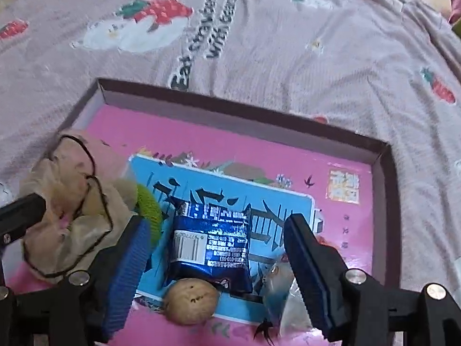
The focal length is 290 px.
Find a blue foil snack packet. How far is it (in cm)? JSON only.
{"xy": [210, 239], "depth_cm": 18.7}
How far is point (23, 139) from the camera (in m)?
0.253
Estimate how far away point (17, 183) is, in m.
0.225
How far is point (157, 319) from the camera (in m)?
0.174
